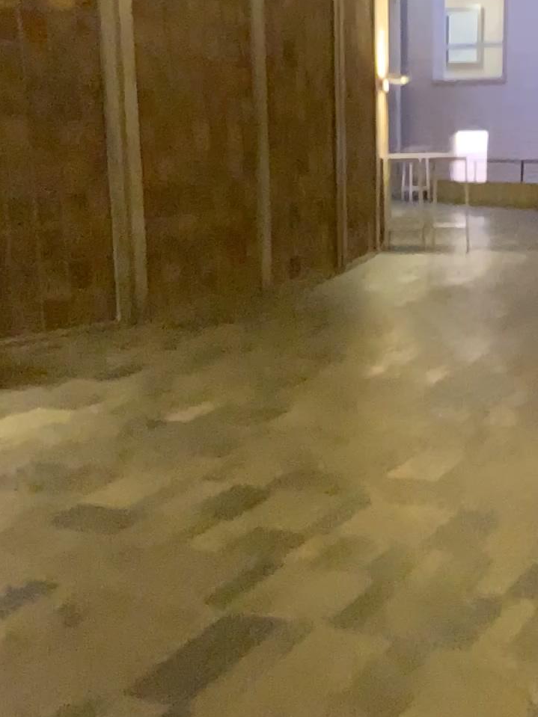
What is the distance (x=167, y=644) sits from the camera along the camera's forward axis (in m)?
3.47

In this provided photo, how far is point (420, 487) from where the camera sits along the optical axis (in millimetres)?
4871

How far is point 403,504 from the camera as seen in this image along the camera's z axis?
4.67m

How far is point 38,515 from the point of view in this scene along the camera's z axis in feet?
15.4

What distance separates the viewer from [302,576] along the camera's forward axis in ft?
13.0

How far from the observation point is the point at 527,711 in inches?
117
